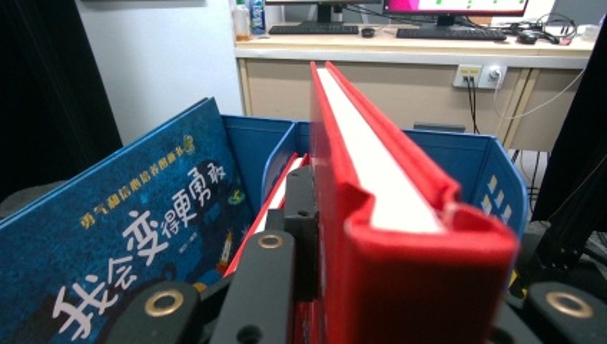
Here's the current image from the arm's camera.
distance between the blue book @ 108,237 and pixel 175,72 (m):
1.5
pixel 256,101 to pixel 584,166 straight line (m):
1.3
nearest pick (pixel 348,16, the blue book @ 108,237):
blue book @ 108,237
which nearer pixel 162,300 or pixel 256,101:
pixel 162,300
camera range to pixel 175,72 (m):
1.5
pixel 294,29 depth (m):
1.5
